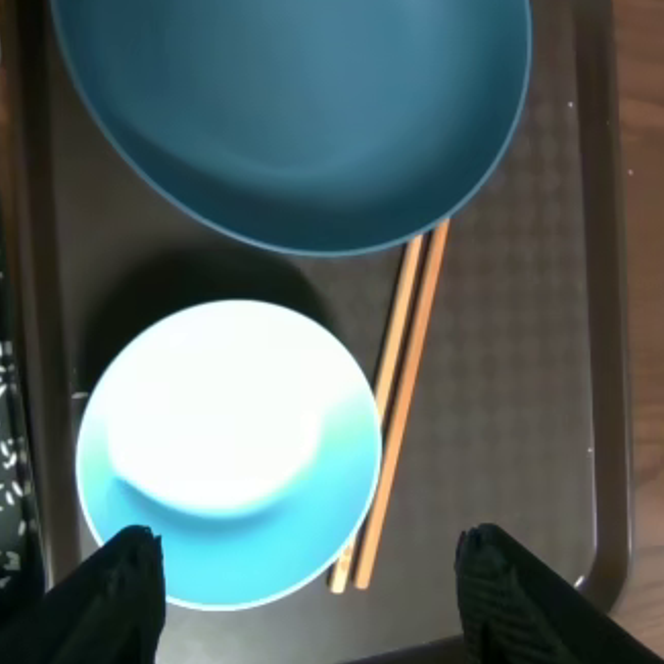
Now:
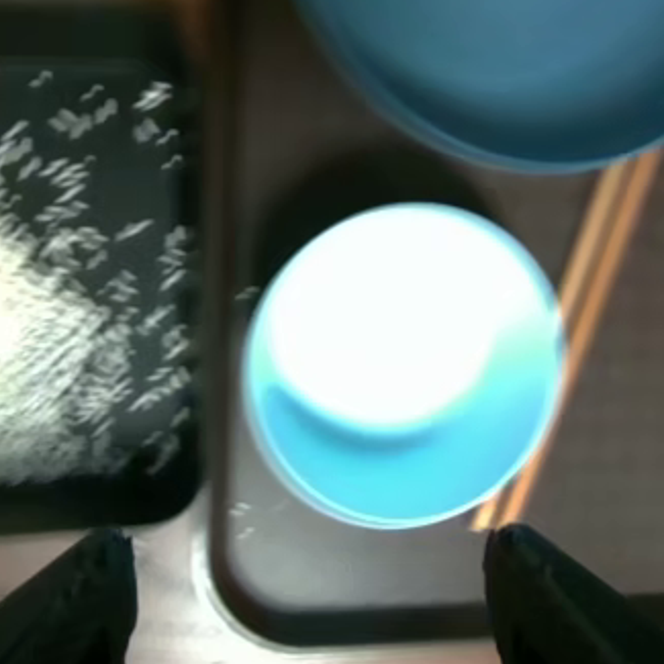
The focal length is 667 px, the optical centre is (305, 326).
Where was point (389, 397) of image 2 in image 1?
[230, 479]
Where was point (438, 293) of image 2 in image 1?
[264, 374]
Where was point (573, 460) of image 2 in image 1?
[414, 512]
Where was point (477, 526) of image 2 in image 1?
[335, 586]
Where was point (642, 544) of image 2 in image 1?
hidden
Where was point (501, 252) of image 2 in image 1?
[315, 335]
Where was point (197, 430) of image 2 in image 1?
[35, 538]
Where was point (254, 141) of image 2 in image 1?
[66, 251]
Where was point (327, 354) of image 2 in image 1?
[164, 446]
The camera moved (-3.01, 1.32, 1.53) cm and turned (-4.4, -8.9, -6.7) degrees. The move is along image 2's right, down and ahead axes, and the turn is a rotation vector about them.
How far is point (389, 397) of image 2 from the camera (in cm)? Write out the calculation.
Match in image 1: (230, 479)
Lens distortion: small
Corrected for the turn = (230, 479) rotated by (4.4, 8.9, 6.7) degrees = (320, 421)
Disparity in x = 320 - 389 = -69 px
Pixels from centre = 320 - 305 = 15 px
Depth = (focal length × move right - pixels from centre × move ahead) / disparity = (667 × (-3.01) - 15 × 1.53) / (-69) = (-2007.67 - 22.95) / (-69) = -2030.62 / (-69) = 29.4 cm
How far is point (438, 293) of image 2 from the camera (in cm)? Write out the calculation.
Match in image 1: (264, 374)
Lens distortion: small
Corrected for the turn = (264, 374) rotated by (4.4, 8.9, 6.7) degrees = (365, 324)
Disparity in x = 365 - 438 = -73 px
Pixels from centre = 365 - 305 = 60 px
Depth = (focal length × move right - pixels from centre × move ahead) / disparity = (667 × (-3.01) - 60 × 1.53) / (-73) = (-2007.67 - 91.8) / (-73) = -2099.47 / (-73) = 28.8 cm
